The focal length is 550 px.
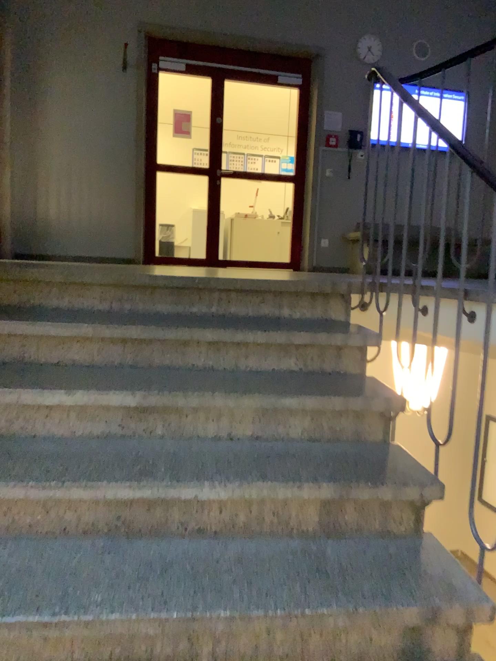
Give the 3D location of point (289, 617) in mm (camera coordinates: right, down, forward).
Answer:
(94, 651, 1225)

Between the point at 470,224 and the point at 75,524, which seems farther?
the point at 470,224

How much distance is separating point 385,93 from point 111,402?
1653mm

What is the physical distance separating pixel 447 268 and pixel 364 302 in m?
0.37

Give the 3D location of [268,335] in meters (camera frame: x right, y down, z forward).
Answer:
(0.08, 0.05, 2.05)

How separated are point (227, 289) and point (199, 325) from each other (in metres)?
0.33

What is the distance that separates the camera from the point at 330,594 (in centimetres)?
126

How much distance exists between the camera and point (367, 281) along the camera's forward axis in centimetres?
235

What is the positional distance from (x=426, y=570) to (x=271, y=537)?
0.40 meters

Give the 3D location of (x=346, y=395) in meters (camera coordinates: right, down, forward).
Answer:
(0.33, 0.24, 1.85)

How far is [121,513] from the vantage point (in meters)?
1.47

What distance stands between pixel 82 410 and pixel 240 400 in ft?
1.63

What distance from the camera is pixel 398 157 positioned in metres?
2.28

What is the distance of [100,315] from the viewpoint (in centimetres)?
202

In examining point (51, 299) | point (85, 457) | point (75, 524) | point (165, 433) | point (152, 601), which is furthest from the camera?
point (51, 299)

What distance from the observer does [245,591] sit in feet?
4.11

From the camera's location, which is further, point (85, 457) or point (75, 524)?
point (85, 457)

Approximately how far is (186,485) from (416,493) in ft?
2.02

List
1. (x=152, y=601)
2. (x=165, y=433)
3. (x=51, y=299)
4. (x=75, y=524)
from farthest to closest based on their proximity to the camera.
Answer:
1. (x=51, y=299)
2. (x=165, y=433)
3. (x=75, y=524)
4. (x=152, y=601)

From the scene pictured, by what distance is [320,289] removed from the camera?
7.64 feet

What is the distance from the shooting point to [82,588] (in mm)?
1234

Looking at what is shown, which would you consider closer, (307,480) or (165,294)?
(307,480)

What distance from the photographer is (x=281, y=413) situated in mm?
1789
